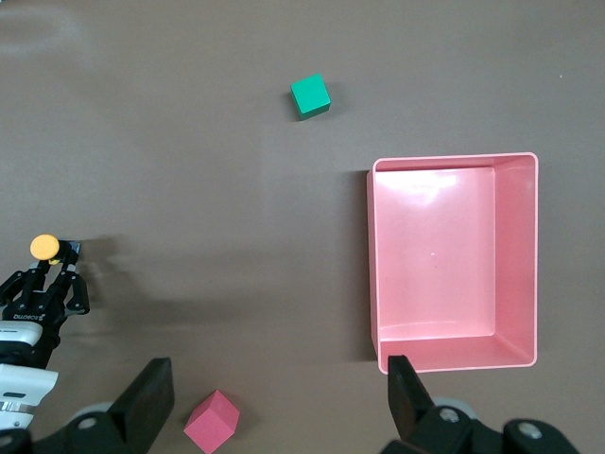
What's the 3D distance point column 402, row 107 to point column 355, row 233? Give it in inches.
8.9 in
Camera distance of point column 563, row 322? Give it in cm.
64.5 cm
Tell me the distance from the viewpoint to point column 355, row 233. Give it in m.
0.630 m
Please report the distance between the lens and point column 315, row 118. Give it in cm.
61.2 cm
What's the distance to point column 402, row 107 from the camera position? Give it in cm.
61.1 cm
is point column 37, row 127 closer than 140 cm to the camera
yep
